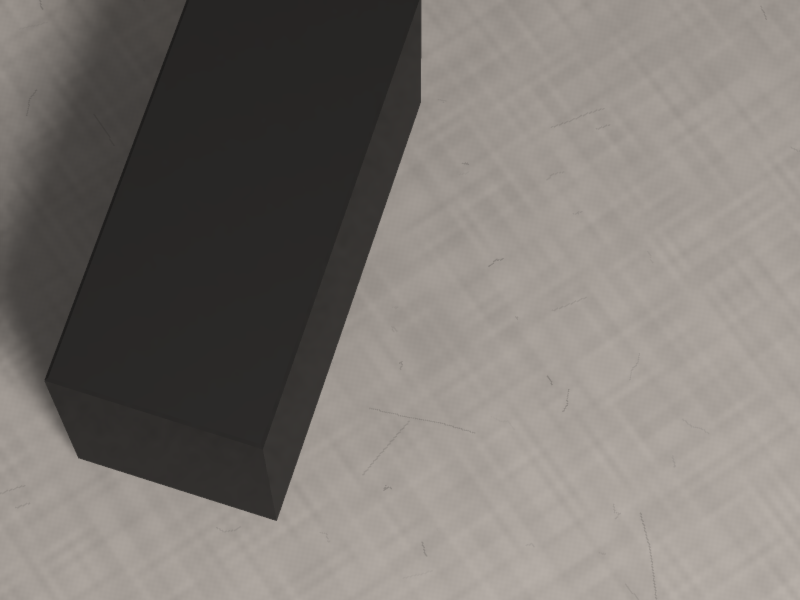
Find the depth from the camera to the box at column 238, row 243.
I'd estimate 67.3 cm.
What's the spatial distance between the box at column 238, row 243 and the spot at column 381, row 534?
About 9.5 cm, straight-line.
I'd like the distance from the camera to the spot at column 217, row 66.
68.6 cm, roughly.
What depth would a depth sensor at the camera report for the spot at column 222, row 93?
68.4 cm.
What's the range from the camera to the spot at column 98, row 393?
66.3 cm, roughly.
